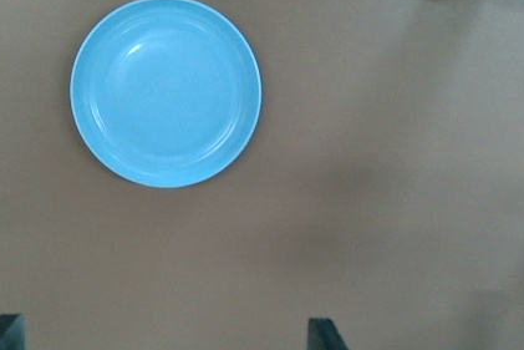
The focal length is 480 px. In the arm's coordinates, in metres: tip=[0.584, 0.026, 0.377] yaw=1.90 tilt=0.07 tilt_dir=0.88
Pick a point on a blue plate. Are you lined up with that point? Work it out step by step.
Blue plate: pixel (164, 92)
Where the gripper would land: (177, 149)
Gap right in the picture ≈ -0.012 m
Gap up in the picture ≈ 0.062 m
Picture right, in the arm's axes = (cos(yaw), sin(yaw)) = (cos(1.90), sin(1.90)) = (-0.323, 0.946)
Picture up, in the arm's axes = (-sin(yaw), cos(yaw)) = (-0.946, -0.323)
Move = gap right × picture right + gap up × picture up = -0.012 × (-0.323, 0.946) + 0.062 × (-0.946, -0.323) = (-0.055, -0.031) m
Goal = tip + move = (0.584, 0.026) + (-0.055, -0.031) = (0.529, -0.005) m
Distance to move = √((-0.055)² + (-0.031)²) = 0.063 m
Lined up (within 0.02 m)? 0.063 ≥ 0.02, so no
